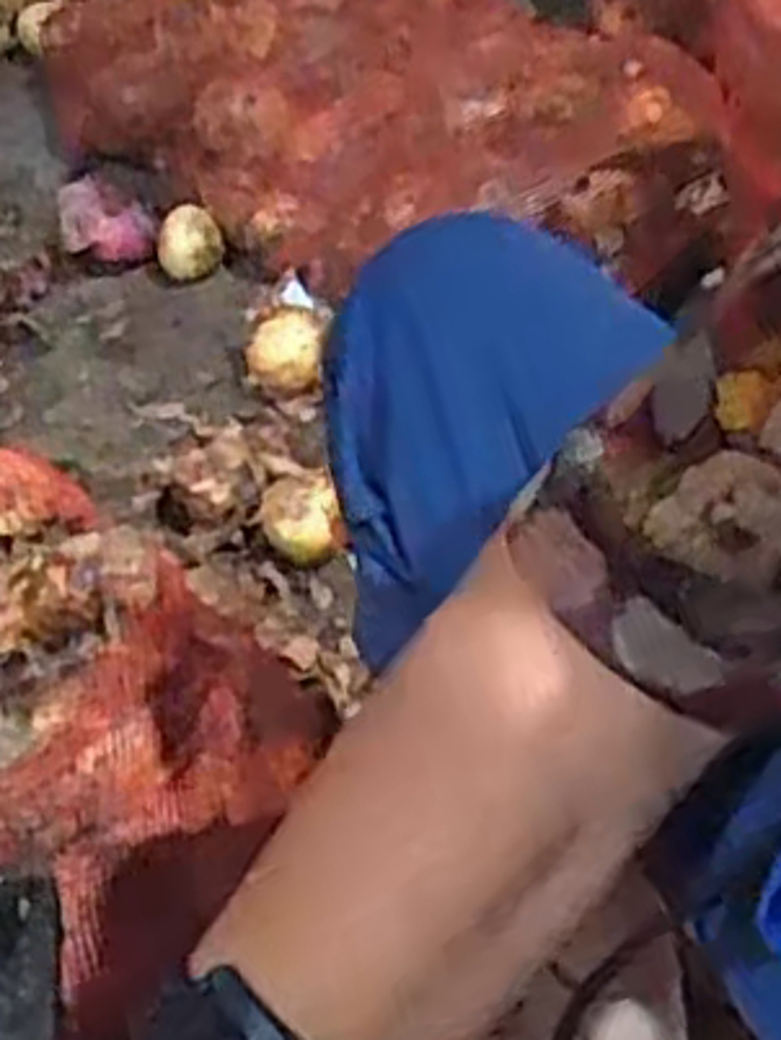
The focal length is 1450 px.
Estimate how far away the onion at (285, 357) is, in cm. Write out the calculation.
Opposite edges: (286, 305), (286, 398)
True span ≈ 7.5 cm
Span in the image = 398 - 305 = 93 px
Distance from the camera = focal length · true span / span in the image = 1450 · 7.5 / 93 = 116.9 cm
